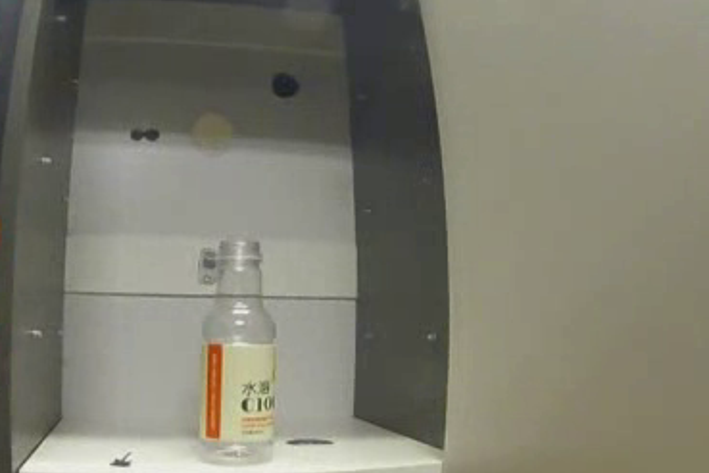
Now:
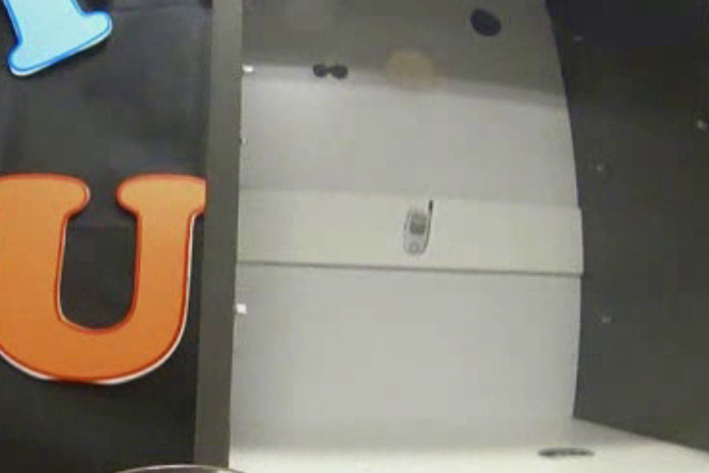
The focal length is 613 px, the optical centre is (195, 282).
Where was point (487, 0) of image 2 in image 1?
[290, 65]
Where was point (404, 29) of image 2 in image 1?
[211, 95]
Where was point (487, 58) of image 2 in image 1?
[283, 117]
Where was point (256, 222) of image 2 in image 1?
[79, 260]
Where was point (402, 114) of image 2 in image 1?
[202, 168]
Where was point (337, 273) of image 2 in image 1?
[143, 300]
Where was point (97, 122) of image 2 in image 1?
out of view
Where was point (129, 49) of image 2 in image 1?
out of view
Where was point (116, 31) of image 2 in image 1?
out of view
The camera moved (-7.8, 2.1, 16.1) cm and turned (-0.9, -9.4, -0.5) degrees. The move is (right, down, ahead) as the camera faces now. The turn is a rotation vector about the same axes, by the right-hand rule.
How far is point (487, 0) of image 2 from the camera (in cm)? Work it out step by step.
In image 1: (290, 65)
Lens distortion: too large to triangulate
Depth ≈ 57.6 cm
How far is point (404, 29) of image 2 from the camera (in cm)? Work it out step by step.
In image 1: (211, 95)
Lens distortion: too large to triangulate
Depth ≈ 58.3 cm
